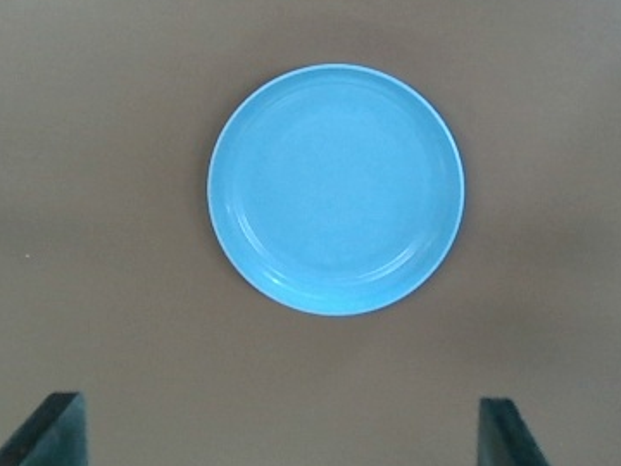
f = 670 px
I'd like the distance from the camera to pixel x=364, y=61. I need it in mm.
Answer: 510 mm
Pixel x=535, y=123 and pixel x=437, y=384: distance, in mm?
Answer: 234 mm
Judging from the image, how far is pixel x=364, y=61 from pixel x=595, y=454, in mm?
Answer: 394 mm
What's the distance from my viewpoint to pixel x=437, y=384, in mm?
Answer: 580 mm
